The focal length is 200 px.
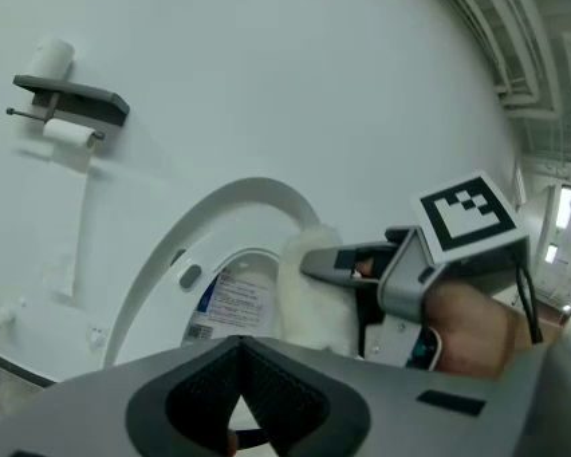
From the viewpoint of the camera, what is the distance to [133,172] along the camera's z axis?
1.205ft

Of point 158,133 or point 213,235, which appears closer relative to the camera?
point 213,235

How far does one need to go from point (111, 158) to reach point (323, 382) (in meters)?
0.533

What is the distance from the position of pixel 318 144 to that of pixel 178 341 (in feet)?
1.802

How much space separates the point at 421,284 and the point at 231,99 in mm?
501

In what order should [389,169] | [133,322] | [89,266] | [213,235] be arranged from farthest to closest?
[389,169], [89,266], [213,235], [133,322]

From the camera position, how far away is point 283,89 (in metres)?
0.469

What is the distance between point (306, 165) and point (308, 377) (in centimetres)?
52.3

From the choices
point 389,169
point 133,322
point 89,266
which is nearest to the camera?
point 133,322

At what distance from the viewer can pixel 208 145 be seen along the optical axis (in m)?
0.427

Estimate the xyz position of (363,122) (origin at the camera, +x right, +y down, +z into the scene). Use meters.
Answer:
(0.246, -0.318, 0.586)

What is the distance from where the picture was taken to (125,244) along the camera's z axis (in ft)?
1.271

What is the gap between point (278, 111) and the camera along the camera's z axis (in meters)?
0.477

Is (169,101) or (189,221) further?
(169,101)

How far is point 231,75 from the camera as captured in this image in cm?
41.2

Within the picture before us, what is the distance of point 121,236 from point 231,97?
429 mm

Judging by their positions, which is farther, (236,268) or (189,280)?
(236,268)

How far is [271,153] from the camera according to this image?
1.616 feet

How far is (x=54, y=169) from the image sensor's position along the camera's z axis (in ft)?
0.810

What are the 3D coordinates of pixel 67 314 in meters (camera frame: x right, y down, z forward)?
(-0.607, 0.247, 0.337)

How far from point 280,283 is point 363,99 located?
0.627m

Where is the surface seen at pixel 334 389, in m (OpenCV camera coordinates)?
(0.020, 0.055, 0.060)

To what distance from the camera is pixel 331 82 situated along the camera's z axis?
0.518 meters
